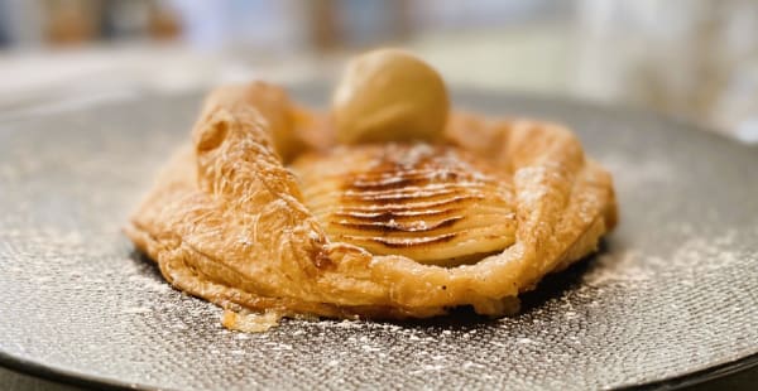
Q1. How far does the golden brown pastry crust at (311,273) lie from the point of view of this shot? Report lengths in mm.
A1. Somewhere near 342mm.

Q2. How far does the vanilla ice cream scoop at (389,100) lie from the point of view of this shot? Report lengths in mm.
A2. Somewhere near 412mm.

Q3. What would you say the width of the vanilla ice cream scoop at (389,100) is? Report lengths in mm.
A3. Around 35mm, I'd say.

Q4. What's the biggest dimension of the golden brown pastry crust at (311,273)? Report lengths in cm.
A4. Looks like 13.0cm.

